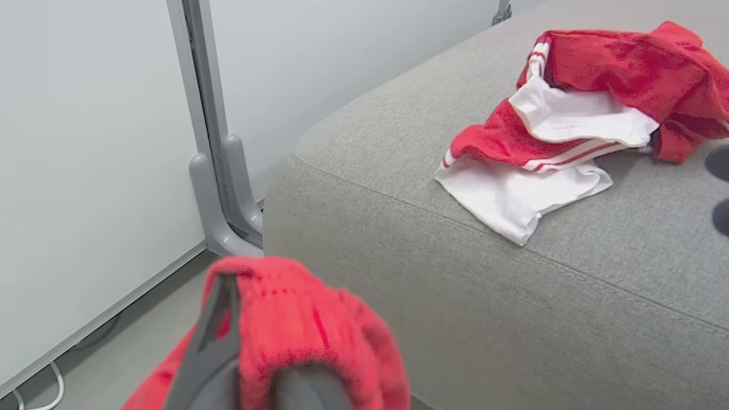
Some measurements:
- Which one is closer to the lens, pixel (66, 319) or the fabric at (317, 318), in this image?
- The fabric at (317, 318)
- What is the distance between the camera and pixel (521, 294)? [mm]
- About 403 millimeters
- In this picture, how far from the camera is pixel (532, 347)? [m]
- About 0.405 meters
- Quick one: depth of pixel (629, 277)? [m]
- About 0.376 meters
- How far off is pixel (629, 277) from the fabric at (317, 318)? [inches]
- About 14.1 inches
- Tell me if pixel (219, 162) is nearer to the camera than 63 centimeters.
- No
